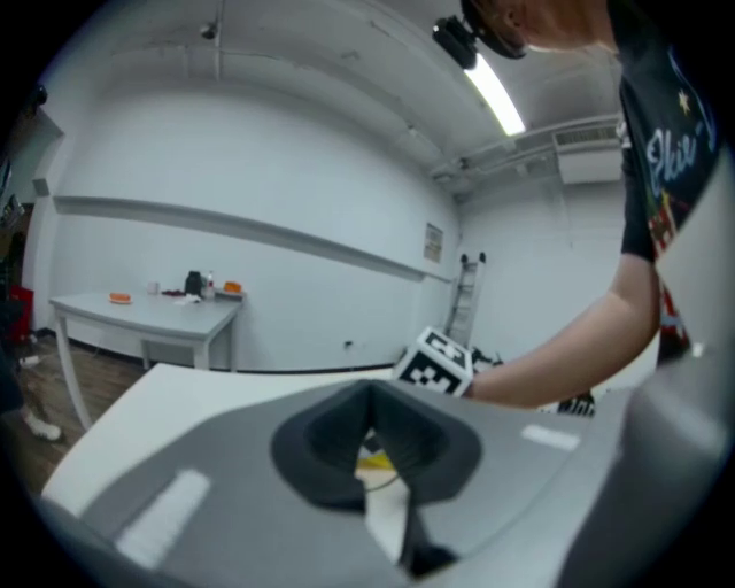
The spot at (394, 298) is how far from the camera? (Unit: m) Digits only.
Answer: 2.29
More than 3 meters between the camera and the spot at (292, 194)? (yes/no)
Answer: no
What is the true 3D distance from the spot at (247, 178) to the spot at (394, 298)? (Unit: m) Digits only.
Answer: 2.09
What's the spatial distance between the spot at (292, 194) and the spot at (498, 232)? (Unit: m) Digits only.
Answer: 2.84
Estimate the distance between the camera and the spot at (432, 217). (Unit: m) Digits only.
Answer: 2.43
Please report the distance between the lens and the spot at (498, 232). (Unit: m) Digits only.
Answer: 2.23
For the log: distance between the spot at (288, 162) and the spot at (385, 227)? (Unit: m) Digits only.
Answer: 1.25
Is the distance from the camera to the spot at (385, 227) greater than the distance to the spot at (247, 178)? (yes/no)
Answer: yes
